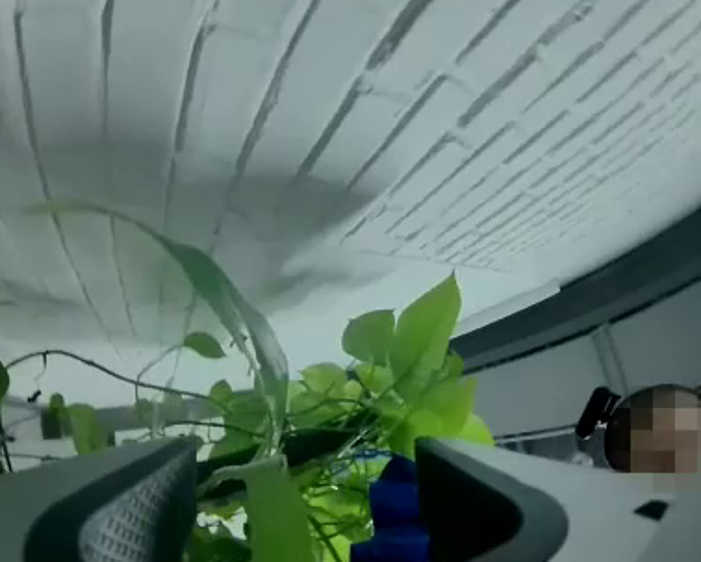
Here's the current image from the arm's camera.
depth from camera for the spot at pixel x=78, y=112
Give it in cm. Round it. 14
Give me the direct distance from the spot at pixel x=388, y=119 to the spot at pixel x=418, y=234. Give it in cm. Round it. 28
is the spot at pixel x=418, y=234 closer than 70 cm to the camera Yes.
